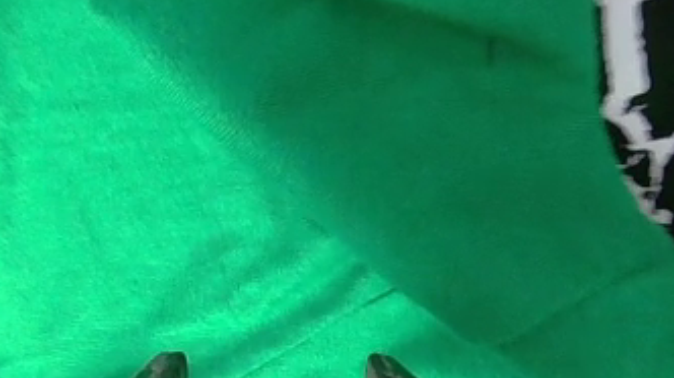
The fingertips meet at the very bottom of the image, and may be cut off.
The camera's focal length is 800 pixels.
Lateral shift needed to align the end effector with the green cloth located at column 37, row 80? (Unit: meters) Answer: For the green cloth located at column 37, row 80: 0.058 meters to the left.
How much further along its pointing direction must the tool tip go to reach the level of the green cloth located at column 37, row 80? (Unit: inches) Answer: About 3.1 inches.
